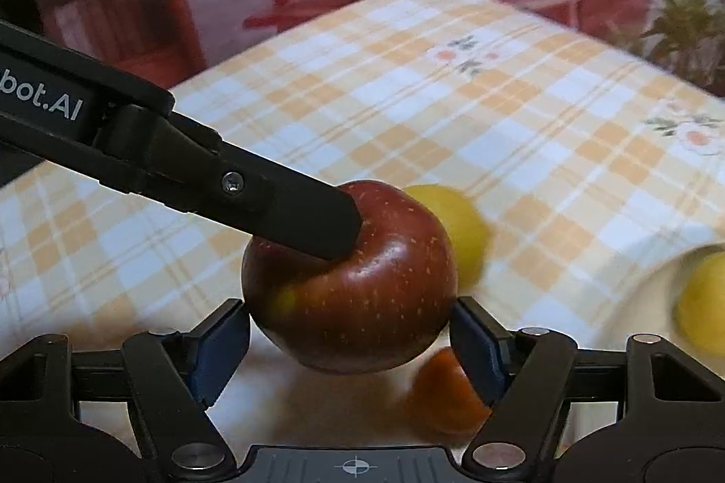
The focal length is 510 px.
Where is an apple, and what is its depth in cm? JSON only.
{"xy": [367, 312], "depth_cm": 12.2}
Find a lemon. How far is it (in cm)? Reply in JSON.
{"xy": [721, 312], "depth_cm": 16.8}
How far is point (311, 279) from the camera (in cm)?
12.3
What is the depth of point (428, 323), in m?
0.129
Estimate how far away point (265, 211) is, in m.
0.113
